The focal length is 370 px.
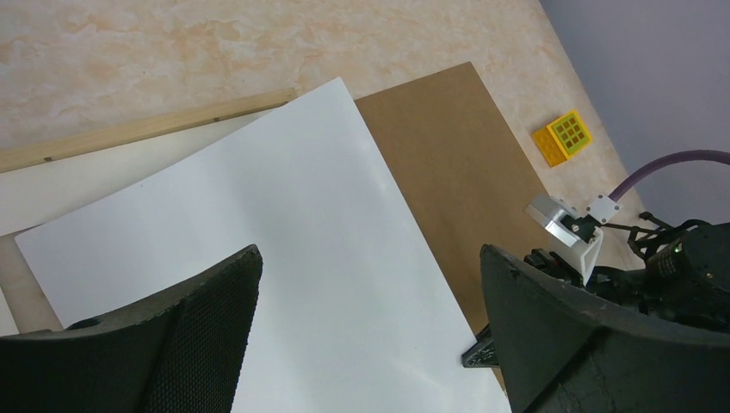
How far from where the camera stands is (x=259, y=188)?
37.9 cm

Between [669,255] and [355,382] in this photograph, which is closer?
[669,255]

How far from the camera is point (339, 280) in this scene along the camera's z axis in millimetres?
382

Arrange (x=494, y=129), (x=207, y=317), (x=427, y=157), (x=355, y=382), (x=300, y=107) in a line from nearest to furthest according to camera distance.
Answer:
(x=207, y=317) → (x=355, y=382) → (x=300, y=107) → (x=427, y=157) → (x=494, y=129)

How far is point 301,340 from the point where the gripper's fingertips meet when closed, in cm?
24.9

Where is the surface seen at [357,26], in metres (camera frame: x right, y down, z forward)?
(-0.019, -0.252, 0.517)

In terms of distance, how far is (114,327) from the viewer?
0.225 ft

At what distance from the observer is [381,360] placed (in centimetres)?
37.7

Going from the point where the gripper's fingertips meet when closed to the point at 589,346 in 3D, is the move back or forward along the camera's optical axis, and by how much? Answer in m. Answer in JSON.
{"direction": "back", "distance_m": 0.074}

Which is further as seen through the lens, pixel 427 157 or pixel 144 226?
pixel 427 157

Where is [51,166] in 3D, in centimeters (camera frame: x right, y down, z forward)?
(-27.7, -3.5, 31.8)

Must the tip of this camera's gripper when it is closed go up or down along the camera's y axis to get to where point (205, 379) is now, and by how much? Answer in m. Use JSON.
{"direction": "down", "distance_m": 0.025}

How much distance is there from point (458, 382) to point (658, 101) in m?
0.66

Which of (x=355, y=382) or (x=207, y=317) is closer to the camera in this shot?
(x=207, y=317)

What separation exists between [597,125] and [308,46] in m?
0.57

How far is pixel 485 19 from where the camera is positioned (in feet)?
2.13

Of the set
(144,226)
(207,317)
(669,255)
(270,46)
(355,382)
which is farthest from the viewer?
(270,46)

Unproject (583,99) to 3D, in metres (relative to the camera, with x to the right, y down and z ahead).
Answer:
(0.411, -0.208, 0.715)

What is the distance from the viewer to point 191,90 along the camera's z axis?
39.0 centimetres

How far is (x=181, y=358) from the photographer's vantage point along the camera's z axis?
0.274 ft

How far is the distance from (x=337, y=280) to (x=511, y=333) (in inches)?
11.02

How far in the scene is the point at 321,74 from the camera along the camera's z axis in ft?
1.53

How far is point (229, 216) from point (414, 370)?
0.24 m

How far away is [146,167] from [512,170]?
48.1 cm

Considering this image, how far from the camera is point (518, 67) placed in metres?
0.65

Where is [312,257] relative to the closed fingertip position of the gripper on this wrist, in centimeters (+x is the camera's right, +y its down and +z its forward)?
(-6.0, 3.3, 23.0)

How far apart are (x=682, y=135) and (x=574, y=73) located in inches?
8.67
